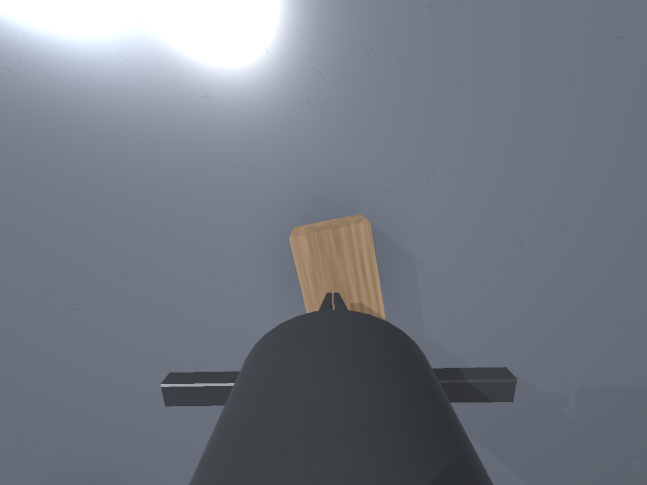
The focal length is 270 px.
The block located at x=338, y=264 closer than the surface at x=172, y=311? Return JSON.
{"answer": true}
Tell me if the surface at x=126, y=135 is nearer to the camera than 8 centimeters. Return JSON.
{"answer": false}
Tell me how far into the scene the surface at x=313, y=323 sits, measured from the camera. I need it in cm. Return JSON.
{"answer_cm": 6.7}
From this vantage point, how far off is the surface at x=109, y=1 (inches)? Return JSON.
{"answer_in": 5.7}
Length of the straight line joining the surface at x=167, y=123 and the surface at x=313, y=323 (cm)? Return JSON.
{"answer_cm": 15.6}
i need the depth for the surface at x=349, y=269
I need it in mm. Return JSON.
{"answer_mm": 148}
